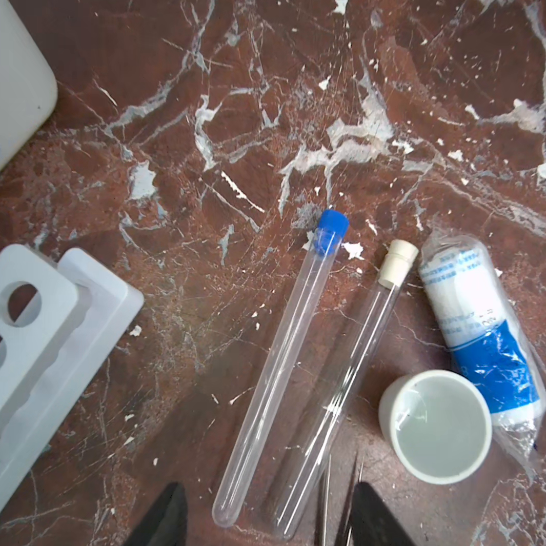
1. If the blue-labelled bottle at pixel (477, 329) started tipping sideways toward the blue-capped test tube at pixel (280, 367), which side of the blue-labelled bottle at pixel (477, 329), right or left as the camera sees it, would need a brace?
Left.
2. If the blue-labelled bottle at pixel (477, 329) were pushed sideways until it fit snugly against the blue-capped test tube at pixel (280, 367), which way would it travel in the photo, right or left?
Left.
